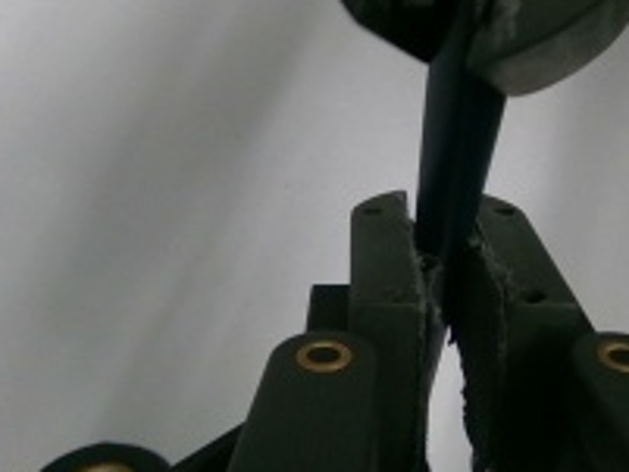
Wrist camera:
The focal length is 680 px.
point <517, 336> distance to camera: 0.07m.
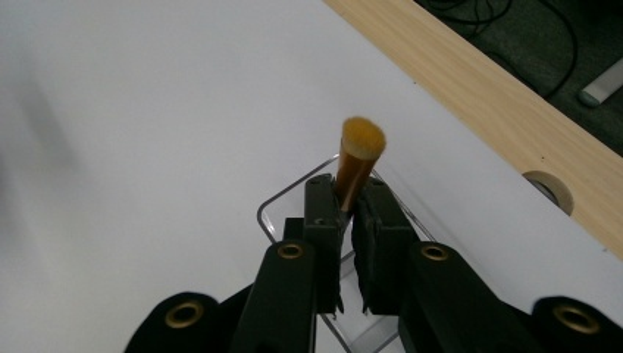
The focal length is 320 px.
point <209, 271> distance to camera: 0.25m.
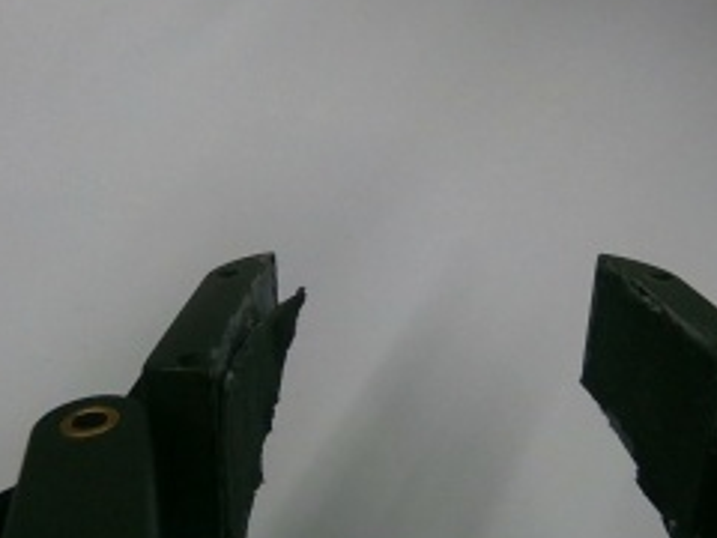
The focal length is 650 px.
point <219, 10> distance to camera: 0.26m.
